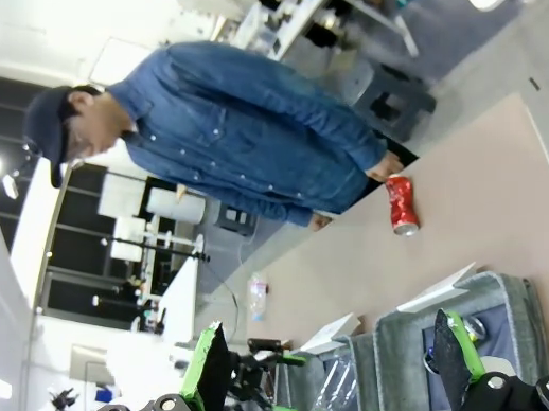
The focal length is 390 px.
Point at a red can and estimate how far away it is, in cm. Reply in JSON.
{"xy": [401, 189], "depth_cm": 80.4}
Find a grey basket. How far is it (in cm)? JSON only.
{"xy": [397, 333], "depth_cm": 71.1}
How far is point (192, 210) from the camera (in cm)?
465.6
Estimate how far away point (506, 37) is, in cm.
158.0
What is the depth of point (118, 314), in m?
5.732
